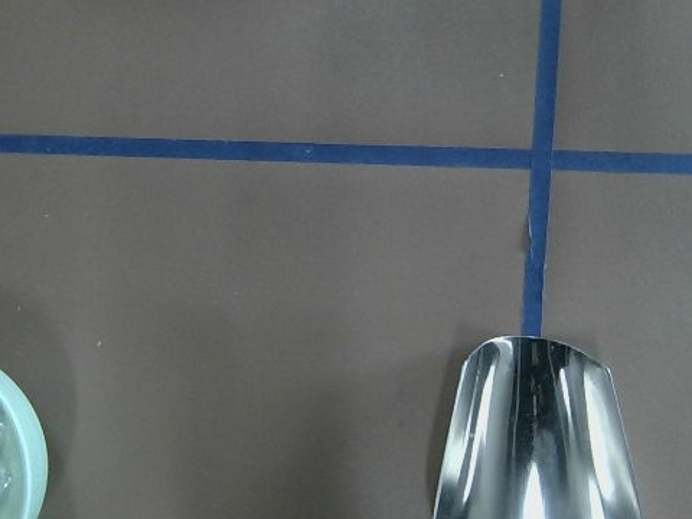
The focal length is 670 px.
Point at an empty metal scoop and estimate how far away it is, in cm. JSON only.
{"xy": [538, 500], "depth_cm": 31.7}
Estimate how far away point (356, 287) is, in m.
0.344
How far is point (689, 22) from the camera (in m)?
0.327
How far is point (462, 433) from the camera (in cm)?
32.4
